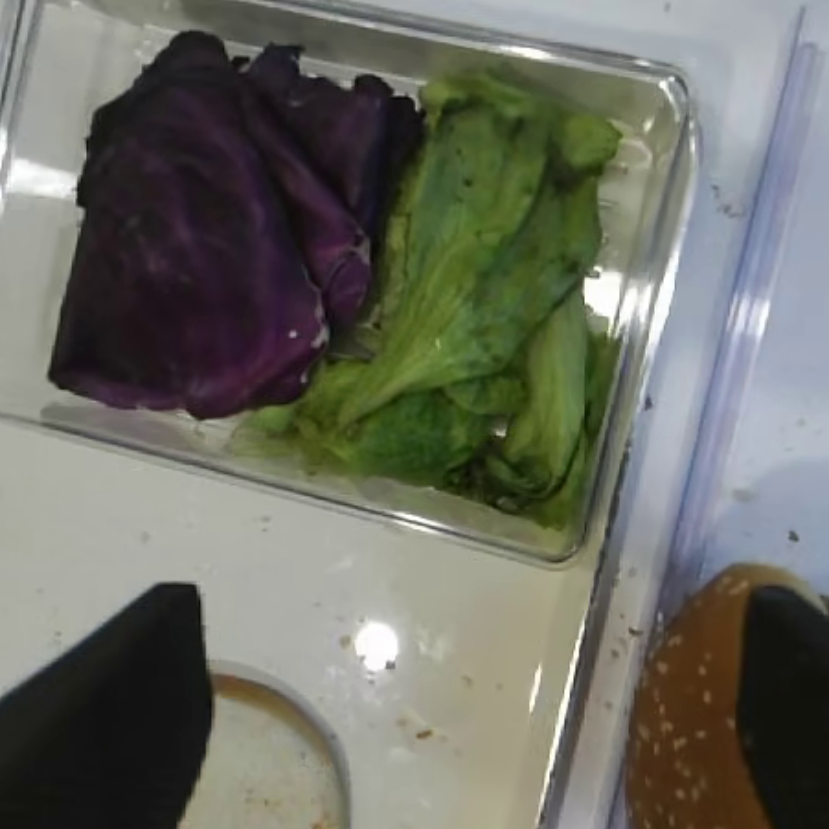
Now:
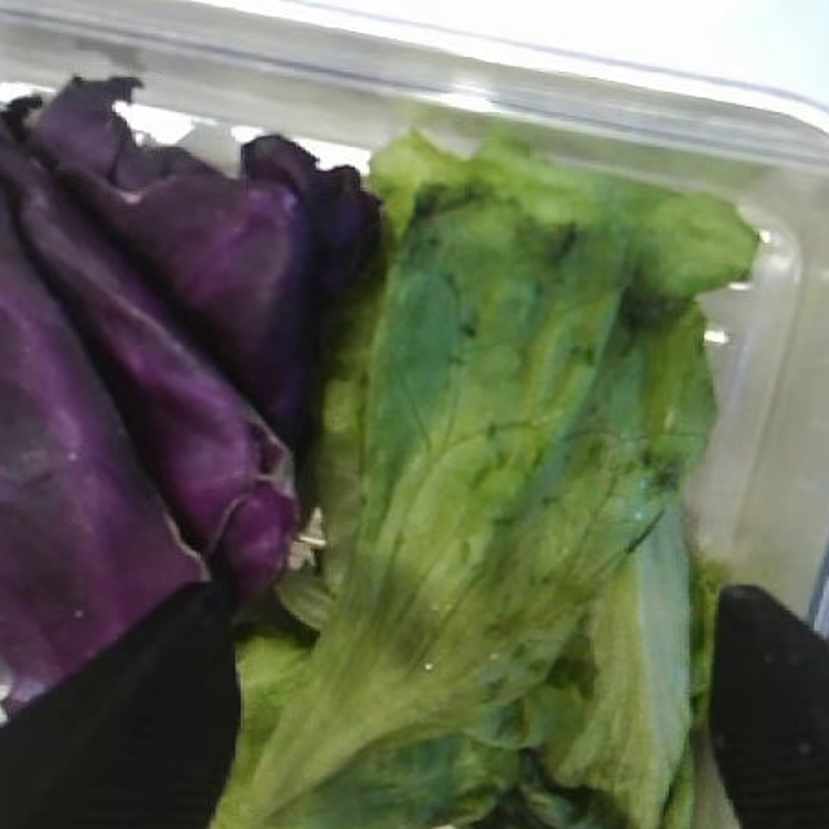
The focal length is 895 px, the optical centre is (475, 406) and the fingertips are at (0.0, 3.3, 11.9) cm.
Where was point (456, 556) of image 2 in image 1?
[455, 292]
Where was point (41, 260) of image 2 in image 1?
[247, 129]
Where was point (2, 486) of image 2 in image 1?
[221, 241]
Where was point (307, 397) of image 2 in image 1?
[378, 226]
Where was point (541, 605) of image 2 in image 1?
[500, 325]
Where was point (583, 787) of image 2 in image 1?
[523, 458]
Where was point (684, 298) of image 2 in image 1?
[583, 171]
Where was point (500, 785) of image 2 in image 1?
[474, 446]
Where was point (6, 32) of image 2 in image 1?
[235, 19]
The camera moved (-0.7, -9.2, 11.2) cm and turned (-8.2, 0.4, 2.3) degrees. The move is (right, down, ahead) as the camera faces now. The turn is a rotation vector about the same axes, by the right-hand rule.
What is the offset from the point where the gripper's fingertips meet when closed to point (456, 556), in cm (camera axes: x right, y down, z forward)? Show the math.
Same point in image 1: (455, 292)
Lens distortion: small
Without the rotation = (455, 292) rotated by (8.2, -0.4, -2.3) degrees = (441, 160)
Shift in y = 160 - 556 = -396 px
Pixels from centre = 160 - 406 = -246 px
Depth = (focal length × move down - pixels from centre × move ahead) / shift = (895 × (-9.2) - (-246) × 11.2) / (-396) = (-8234 - (-2755.2)) / (-396) = -5478.8 / (-396) = 13.8 cm
Right of the camera = (x - centre x) × depth / focal length = (456 - 475) × 13.8 / 895 = -0.3 cm
Down from the camera = (y - centre y) × depth / focal length = (556 - 406) × 13.8 / 895 = 2.3 cm
From the fingertips = (right, down, depth) - fingertips = (-0.3, 2.3, 13.8) - (0.0, 3.3, 11.9) = (-0.3, -1.0, 1.9) cm
Between the fingers? no
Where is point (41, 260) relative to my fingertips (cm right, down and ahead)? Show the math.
Same point in image 1: (247, 129)
Lens distortion: small
Without the rotation = (247, 129) rotated by (8.2, -0.4, -2.3) degrees = (213, -9)
Shift in y = -9 - 260 = -269 px
Pixels from centre = -9 - 406 = -415 px
Depth = (focal length × move down - pixels from centre × move ahead) / shift = (895 × (-9.2) - (-415) × 11.2) / (-269) = (-8234 - (-4648)) / (-269) = -3586 / (-269) = 13.3 cm
Right of the camera = (x - centre x) × depth / focal length = (41 - 475) × 13.3 / 895 = -6.4 cm
Down from the camera = (y - centre y) × depth / focal length = (260 - 406) × 13.3 / 895 = -2.2 cm
From the fingertips = (right, down, depth) - fingertips = (-6.4, -2.2, 13.3) - (0.0, 3.3, 11.9) = (-6.4, -5.5, 1.4) cm
Between the fingers? no
